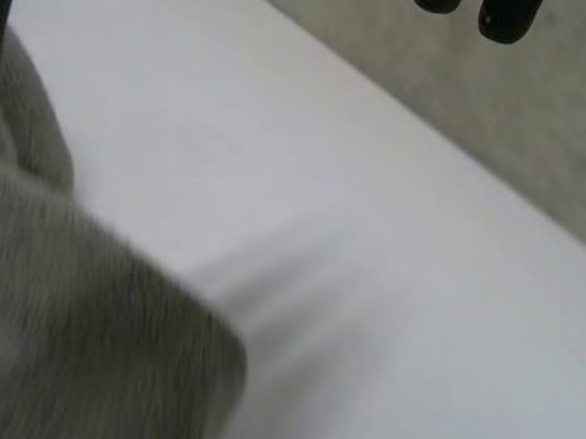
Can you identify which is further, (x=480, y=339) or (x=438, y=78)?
(x=438, y=78)

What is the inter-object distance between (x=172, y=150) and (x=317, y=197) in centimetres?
10.9

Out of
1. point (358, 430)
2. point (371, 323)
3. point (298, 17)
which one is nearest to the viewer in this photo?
point (358, 430)

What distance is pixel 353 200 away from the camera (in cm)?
44.8

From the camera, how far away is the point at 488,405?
0.348 metres

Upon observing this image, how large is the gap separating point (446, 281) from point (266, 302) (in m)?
0.156

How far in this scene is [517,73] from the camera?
0.580 metres

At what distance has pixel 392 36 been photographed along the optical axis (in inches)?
25.24

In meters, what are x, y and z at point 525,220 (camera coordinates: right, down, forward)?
(0.217, 0.000, 0.568)

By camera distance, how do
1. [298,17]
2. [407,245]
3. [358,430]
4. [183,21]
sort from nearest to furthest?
[358,430], [407,245], [183,21], [298,17]

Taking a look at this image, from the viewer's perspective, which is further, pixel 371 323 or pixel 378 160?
pixel 378 160

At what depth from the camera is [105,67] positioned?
42.9 cm

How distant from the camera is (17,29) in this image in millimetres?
412

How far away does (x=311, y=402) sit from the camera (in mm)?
291

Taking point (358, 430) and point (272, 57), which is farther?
point (272, 57)

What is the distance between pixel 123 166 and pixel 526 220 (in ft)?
1.280

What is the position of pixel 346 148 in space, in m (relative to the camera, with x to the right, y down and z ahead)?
(0.045, -0.061, 0.506)

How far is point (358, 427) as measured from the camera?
29.3cm

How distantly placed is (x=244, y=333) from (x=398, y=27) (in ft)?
1.470

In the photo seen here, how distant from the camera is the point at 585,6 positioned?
1.738ft

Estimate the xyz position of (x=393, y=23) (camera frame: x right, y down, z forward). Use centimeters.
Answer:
(11.0, -21.5, 63.6)

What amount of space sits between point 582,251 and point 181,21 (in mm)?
441

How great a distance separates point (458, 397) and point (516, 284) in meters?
0.156
